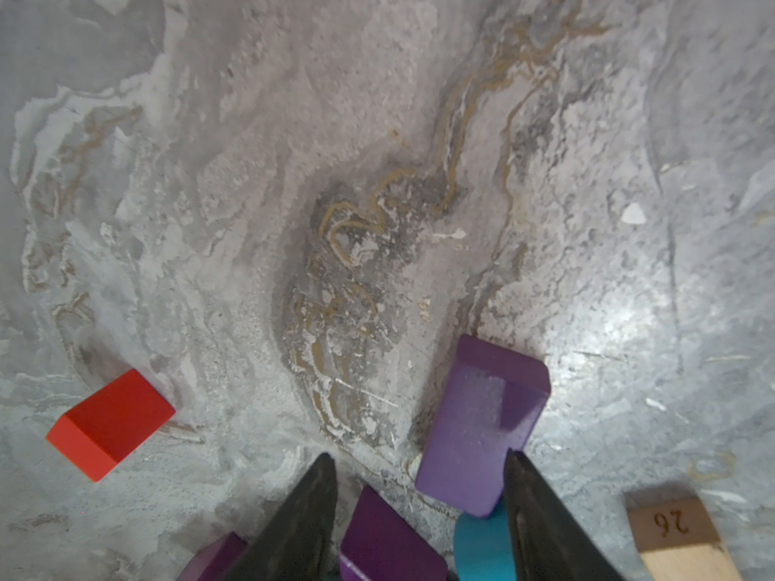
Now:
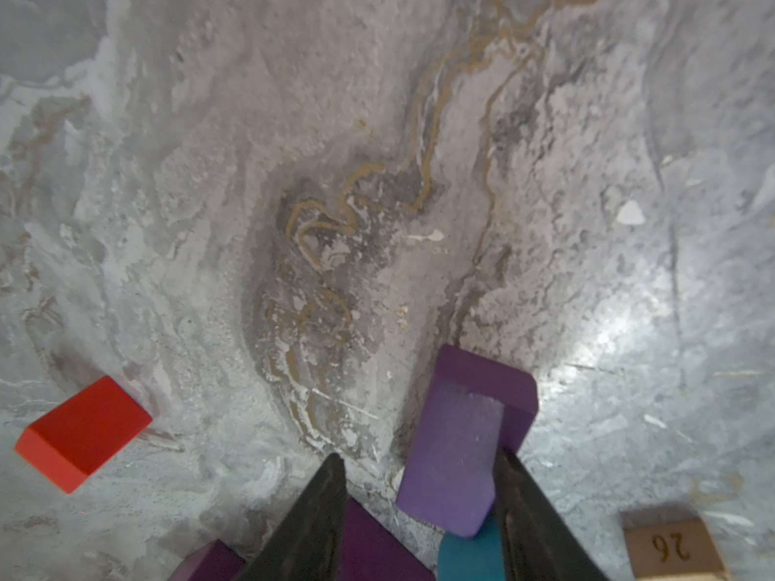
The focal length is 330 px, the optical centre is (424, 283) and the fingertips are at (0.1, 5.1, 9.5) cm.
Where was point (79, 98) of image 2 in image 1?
[132, 107]
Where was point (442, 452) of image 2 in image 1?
[461, 433]
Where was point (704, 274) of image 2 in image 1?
[698, 268]
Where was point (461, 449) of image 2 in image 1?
[479, 429]
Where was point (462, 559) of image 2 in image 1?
[476, 541]
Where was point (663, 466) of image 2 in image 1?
[663, 447]
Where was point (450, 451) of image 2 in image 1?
[468, 432]
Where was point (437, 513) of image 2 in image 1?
[455, 493]
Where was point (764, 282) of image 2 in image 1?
[751, 275]
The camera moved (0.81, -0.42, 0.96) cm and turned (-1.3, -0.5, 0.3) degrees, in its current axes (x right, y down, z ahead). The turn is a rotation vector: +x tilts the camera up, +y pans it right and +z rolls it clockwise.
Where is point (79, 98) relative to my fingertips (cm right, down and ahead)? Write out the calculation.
In image 1: (132, 107)
Lens distortion: small
Corrected for the turn = (132, 107) rotated by (1.3, 0.5, -0.3) degrees = (133, 100)
Parallax in x = 133 - 79 = 54 px
Pixels from centre = 133 - 424 = -291 px
Depth = (focal length · move right - pixels from centre · move ahead) / parallax = (330 · 0.81 - (-291) · 0.96) / 54 = (267.3 - (-279.36)) / 54 = 546.66 / 54 = 10.1 cm
Right of the camera ≈ -10.6 cm
Down from the camera ≈ -5.3 cm
From the fingertips = (right, down, depth) - fingertips = (-10.6, -5.3, 10.1) - (0.1, 5.1, 9.5) = (-10.7, -10.4, 0.6) cm
Between the fingers? no
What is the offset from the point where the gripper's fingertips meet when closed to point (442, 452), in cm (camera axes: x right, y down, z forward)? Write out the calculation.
In image 1: (461, 433)
Lens distortion: small
Corrected for the turn = (461, 433) rotated by (1.3, 0.5, -0.3) degrees = (464, 424)
Parallax in y = 424 - 452 = -28 px
Pixels from centre = 424 - 283 = 141 px
Depth = (focal length · move down - pixels from centre · move ahead) / parallax = (330 · (-0.42) - 141 · 0.96) / (-28) = (-138.6 - 135.36) / (-28) = -273.96 / (-28) = 9.8 cm
Right of the camera ≈ 0.6 cm
Down from the camera ≈ 4.7 cm
From the fingertips = (right, down, depth) - fingertips = (0.6, 4.7, 9.8) - (0.1, 5.1, 9.5) = (0.5, -0.4, 0.3) cm
Between the fingers? yes
